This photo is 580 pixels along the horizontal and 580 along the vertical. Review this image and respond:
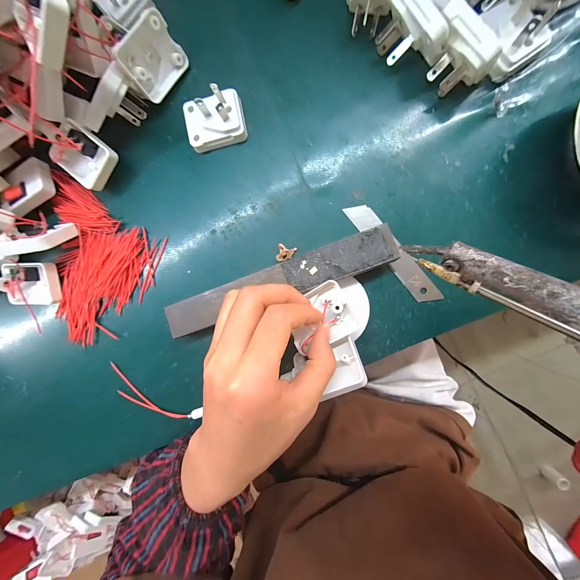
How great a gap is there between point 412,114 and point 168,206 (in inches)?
8.46

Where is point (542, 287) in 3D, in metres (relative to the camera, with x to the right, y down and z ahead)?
(0.100, -0.001, 0.100)

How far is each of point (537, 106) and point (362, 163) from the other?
0.13m

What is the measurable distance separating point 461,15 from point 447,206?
0.385ft

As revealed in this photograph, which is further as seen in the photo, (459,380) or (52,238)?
(459,380)

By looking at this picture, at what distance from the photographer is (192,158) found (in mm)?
219

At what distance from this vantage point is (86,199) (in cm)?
22.8

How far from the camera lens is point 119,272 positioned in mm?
222

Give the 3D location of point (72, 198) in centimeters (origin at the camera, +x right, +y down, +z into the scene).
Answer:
(-19.6, -8.2, 22.7)

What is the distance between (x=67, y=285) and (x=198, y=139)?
17.4 centimetres

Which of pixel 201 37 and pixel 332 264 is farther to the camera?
pixel 201 37

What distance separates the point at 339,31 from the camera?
0.20 metres

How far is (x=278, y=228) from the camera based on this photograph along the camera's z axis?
0.696 ft

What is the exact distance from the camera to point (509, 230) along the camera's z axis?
7.62 inches

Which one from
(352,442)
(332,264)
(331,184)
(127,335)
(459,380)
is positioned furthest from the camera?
(459,380)

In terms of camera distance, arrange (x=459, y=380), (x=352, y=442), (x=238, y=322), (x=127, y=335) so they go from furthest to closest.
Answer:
1. (x=459, y=380)
2. (x=352, y=442)
3. (x=127, y=335)
4. (x=238, y=322)

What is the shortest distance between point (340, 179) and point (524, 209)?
142 millimetres

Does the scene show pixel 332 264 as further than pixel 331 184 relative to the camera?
No

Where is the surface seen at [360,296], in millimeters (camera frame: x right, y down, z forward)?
(57, 5, 204)

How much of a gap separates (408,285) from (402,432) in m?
0.21

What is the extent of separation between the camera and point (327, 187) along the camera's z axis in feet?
0.69

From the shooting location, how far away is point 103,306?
0.23m

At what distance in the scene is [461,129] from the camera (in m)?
0.20
